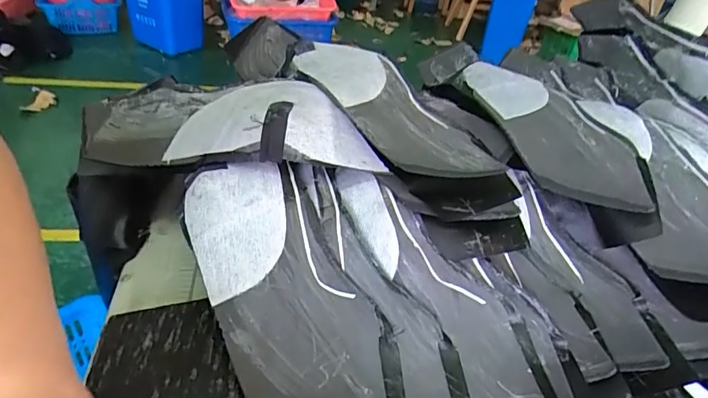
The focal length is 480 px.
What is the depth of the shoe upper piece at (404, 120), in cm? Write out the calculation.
Endpoints: (292, 56), (515, 197)
Actual size ~ 17.3 cm
Apparent size = sqrt((515 - 292)**2 + (197 - 56)**2) = 264 px
Distance = focal length * actual size / apparent size = 480 * 17.3 / 264 = 31.5 cm
